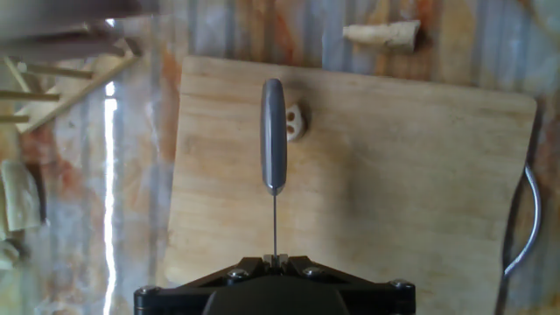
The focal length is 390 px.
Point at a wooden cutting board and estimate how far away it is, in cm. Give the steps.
Location: (407, 157)
Edge pixels: (175, 168), (508, 208)
Span in pixels = √((508 − 175)² + (208 − 168)²) = 335 px
Real span ≈ 32.9 cm
Depth = focal length × real span ÷ span in pixels = 390 × 32.9 ÷ 335 = 38.3 cm
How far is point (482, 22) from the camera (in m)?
0.37
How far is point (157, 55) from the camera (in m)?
0.41
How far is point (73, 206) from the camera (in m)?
0.45
